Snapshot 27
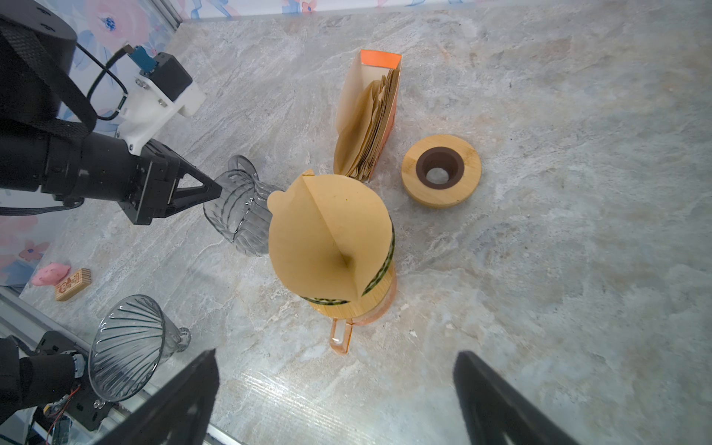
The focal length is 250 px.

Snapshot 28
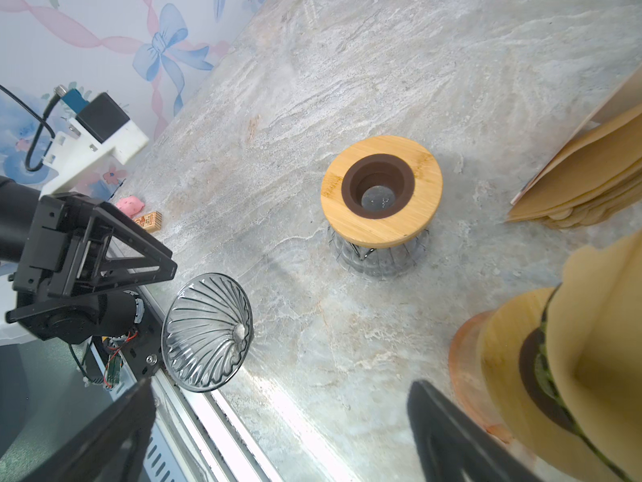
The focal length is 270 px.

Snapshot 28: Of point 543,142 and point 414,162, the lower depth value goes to point 414,162.
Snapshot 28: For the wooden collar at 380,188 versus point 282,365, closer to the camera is the wooden collar at 380,188.
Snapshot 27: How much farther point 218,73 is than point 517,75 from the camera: 0.189 m.
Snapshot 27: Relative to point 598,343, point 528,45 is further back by 0.134 m.
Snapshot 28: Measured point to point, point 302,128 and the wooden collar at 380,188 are 0.229 m apart.
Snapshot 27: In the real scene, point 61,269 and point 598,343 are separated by 0.826 m, point to point.
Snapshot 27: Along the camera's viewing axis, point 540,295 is 0.285 m out.
